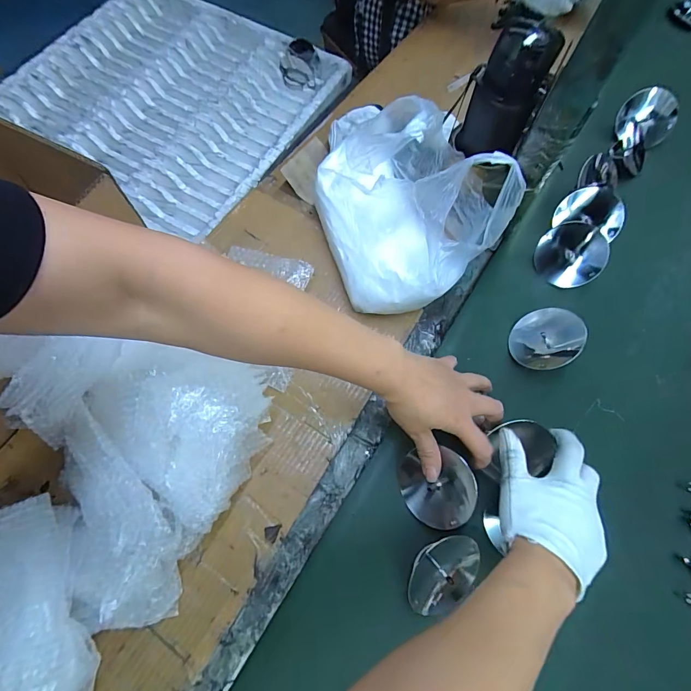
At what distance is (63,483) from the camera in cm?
40.4

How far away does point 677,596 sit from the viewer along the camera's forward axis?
15.36 inches

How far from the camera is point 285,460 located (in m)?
0.428

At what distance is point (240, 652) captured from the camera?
366mm

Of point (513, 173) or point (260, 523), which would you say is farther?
point (260, 523)

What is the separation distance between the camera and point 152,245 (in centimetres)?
23.8

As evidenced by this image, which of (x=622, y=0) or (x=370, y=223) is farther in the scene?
(x=370, y=223)

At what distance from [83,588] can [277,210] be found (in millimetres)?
499

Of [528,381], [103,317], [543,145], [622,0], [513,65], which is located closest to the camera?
[103,317]

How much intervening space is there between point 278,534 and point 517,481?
0.806 feet

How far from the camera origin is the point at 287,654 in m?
0.375

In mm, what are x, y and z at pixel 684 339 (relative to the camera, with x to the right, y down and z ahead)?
(443, -8, 494)

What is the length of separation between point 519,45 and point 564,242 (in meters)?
0.249

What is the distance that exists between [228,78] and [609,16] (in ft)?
2.383

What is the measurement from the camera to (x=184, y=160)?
69.3 cm

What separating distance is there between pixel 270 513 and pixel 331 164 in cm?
43.9

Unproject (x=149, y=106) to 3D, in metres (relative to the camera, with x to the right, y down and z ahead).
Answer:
(-0.390, -0.475, 0.750)

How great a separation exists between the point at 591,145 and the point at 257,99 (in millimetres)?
619

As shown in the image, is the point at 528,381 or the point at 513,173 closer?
the point at 513,173

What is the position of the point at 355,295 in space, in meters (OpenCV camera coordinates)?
(0.012, -0.062, 0.466)

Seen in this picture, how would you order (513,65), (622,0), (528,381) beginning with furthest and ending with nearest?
(528,381)
(513,65)
(622,0)

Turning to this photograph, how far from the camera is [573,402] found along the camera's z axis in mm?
458

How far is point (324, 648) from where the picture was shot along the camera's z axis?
37.7 centimetres
